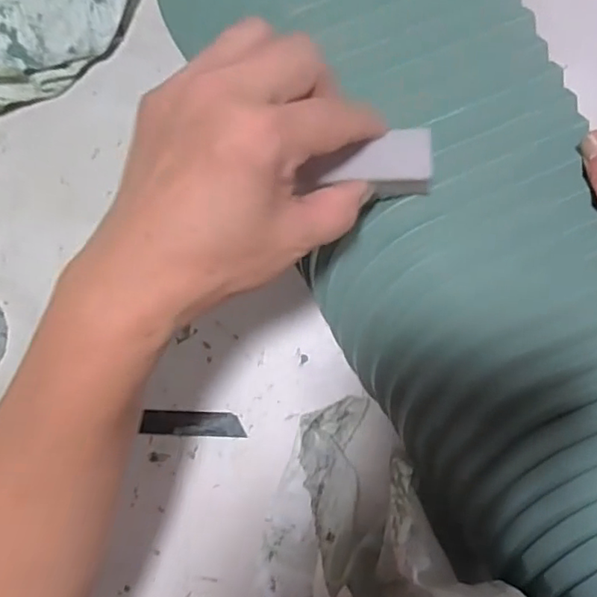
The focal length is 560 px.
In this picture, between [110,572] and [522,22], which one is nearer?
[522,22]

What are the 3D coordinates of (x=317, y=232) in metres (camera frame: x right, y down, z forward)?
(0.011, -0.026, 0.242)

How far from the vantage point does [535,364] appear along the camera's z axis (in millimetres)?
272

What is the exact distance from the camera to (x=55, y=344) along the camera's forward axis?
24.0 cm

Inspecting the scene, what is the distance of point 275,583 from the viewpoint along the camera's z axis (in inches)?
14.41

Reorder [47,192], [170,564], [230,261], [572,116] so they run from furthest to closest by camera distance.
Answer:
[47,192], [170,564], [572,116], [230,261]

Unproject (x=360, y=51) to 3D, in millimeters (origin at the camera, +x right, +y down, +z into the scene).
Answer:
(37, -130, 311)

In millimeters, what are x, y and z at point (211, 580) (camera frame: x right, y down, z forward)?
(-60, 207, 407)

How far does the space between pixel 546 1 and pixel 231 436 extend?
0.394 metres

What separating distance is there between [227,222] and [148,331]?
0.053 meters

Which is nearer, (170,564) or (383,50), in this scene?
(383,50)

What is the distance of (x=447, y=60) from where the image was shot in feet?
0.993

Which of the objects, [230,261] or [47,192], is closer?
[230,261]

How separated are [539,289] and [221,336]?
23.5 centimetres

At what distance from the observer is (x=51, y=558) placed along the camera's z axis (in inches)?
10.20

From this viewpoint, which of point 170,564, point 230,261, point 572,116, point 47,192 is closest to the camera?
point 230,261

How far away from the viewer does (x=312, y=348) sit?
1.351 feet

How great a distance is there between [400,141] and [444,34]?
86 mm

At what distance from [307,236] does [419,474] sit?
164 mm

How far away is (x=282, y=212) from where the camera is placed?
0.231 metres

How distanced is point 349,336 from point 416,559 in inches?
5.39

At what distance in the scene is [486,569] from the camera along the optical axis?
0.299 m

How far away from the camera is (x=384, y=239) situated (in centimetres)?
29.6
